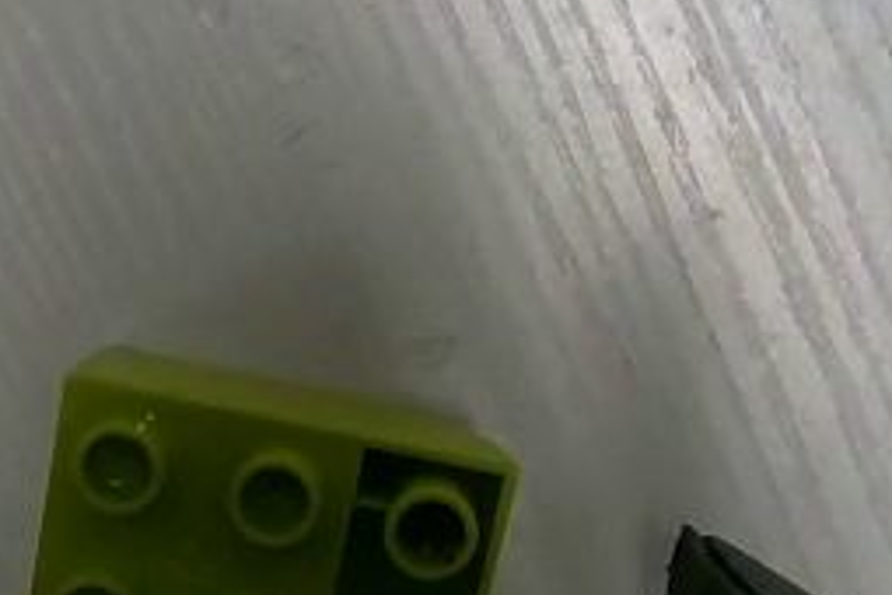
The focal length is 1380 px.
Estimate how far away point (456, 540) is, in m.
0.139
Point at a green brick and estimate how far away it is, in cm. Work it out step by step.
Pixel: (260, 540)
Opposite edges: (45, 498), (487, 589)
Apparent size = √((487 - 45)² + (589 - 498)²) = 451 px
Actual size ≈ 4.6 cm
Distance from the camera = focal length · actual size / apparent size = 1380 · 4.6 / 451 = 14.1 cm
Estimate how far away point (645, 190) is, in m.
0.152
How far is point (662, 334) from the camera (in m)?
0.155
